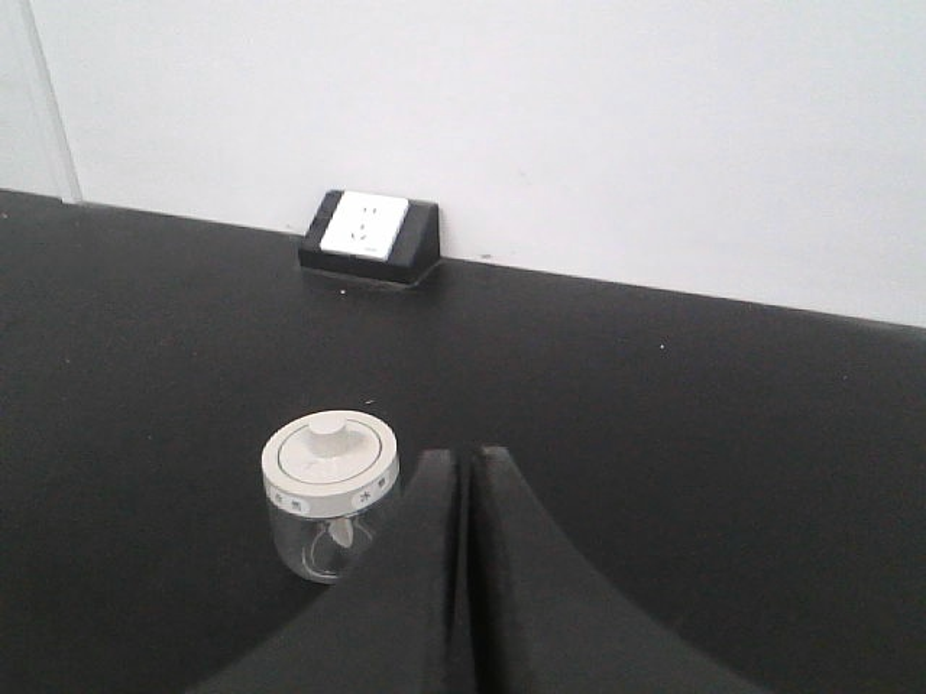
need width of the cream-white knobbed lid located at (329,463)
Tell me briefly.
The estimated width of the cream-white knobbed lid located at (329,463) is 7.7cm.
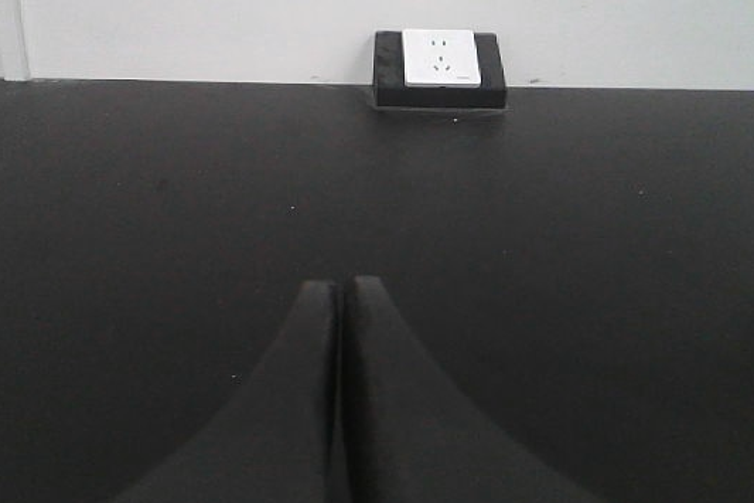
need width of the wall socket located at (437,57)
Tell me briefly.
The estimated width of the wall socket located at (437,57) is 8.6cm.
